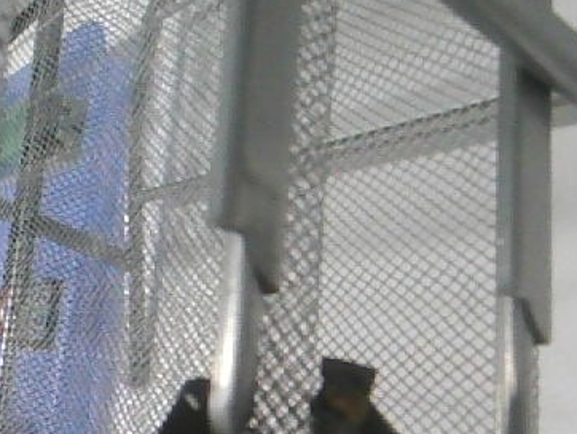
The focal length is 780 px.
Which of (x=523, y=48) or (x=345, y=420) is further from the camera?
(x=523, y=48)

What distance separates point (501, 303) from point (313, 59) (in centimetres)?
5.5

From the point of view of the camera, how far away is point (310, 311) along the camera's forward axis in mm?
121

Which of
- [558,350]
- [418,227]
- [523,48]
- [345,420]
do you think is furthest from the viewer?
[418,227]

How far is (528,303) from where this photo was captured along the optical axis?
13.5 cm

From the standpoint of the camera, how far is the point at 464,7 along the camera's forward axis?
127 mm

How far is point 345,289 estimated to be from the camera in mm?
271

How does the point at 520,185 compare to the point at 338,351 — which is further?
the point at 338,351

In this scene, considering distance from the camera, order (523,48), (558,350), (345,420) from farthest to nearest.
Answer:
1. (558,350)
2. (523,48)
3. (345,420)

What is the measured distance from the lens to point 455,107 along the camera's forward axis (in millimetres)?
249

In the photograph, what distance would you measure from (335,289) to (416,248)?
37 millimetres

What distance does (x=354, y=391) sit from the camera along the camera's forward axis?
10.4 cm

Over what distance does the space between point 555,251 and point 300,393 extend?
0.130 m

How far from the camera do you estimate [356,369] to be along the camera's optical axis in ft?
0.361

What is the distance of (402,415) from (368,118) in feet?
0.330

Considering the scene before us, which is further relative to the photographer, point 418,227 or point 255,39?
point 418,227

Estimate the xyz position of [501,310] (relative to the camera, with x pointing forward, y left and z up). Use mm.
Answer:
(137, -36, -16)

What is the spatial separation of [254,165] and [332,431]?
0.114ft

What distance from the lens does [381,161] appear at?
0.267 m

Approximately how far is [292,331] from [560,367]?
0.122 m

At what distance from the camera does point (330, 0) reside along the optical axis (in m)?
0.119

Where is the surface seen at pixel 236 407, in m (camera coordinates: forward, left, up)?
(0.097, 0.006, -0.024)

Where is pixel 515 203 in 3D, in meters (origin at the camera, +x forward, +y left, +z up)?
(0.138, -0.039, 0.002)
